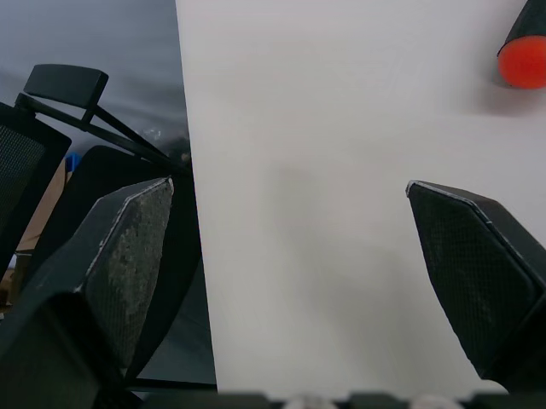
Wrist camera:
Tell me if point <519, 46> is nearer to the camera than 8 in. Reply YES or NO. YES
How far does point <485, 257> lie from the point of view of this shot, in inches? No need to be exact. 3 in from the camera.
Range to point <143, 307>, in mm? I'd say 77 mm.
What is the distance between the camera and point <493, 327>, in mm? 64 mm from the camera.
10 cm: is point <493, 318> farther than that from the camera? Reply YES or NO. NO
